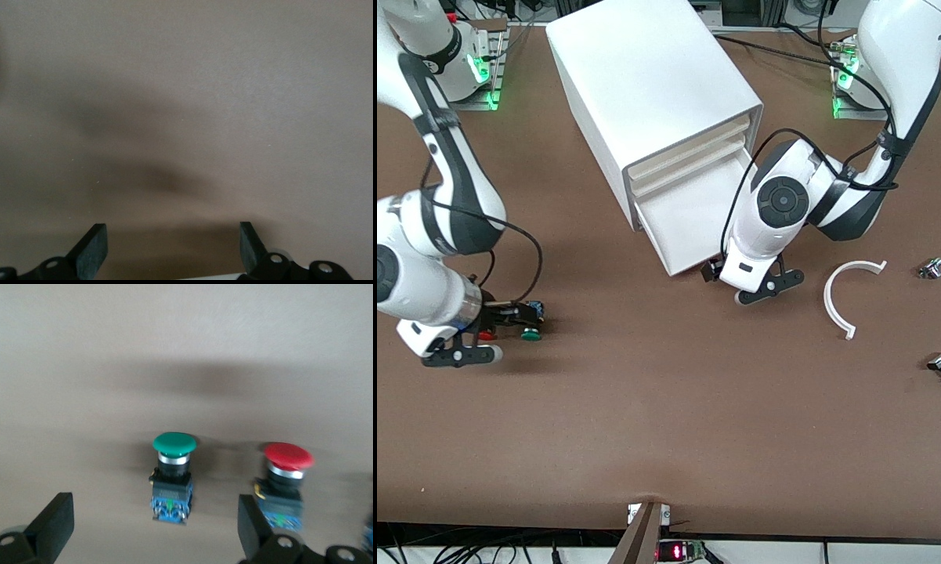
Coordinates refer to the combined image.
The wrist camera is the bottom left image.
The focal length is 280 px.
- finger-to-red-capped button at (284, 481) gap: 12.2 cm
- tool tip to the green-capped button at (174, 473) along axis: 8.6 cm
